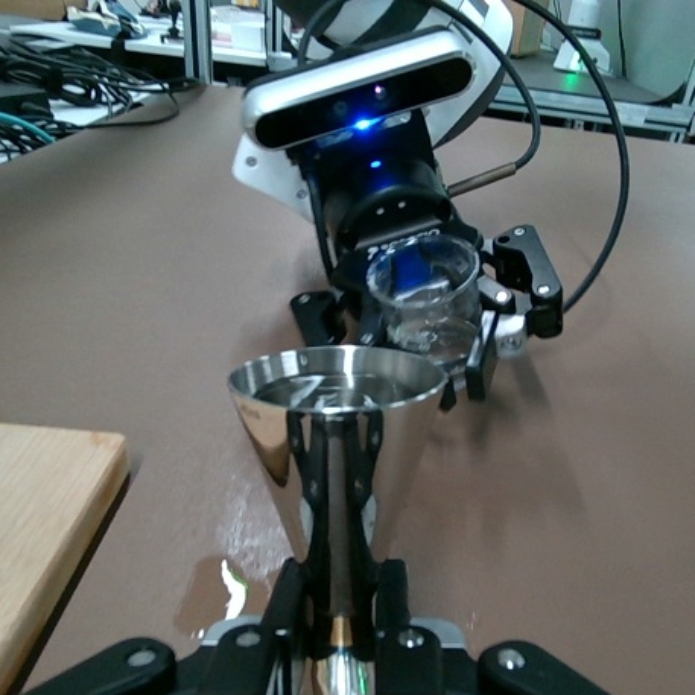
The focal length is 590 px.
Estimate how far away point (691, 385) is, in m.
0.369
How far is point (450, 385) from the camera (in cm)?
28.7
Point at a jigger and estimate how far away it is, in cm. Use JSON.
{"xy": [336, 418], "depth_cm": 10.6}
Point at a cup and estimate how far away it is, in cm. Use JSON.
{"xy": [422, 280], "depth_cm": 26.6}
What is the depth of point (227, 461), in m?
0.270
